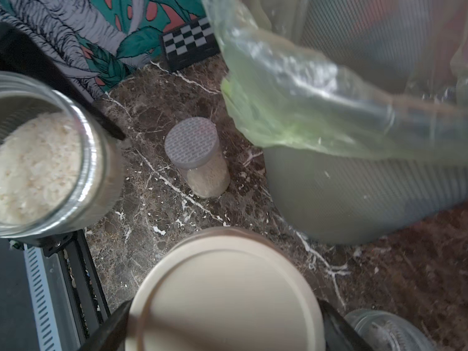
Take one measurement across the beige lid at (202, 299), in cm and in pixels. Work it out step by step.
Actual size ≈ 7.0 cm
Opposite edges: (133, 299), (316, 299)
Size in the image = 316 - 133 = 183 px
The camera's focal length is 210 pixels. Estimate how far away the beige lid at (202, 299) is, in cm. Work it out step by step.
Distance from the camera = focal length * actual size / size in the image = 210 * 7.0 / 183 = 8.0 cm
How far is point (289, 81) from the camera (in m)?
0.099
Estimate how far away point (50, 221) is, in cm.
10.7
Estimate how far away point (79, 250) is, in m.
0.429
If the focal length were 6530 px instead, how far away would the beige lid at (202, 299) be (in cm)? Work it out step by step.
Distance from the camera = focal length * actual size / size in the image = 6530 * 7.0 / 183 = 249.8 cm
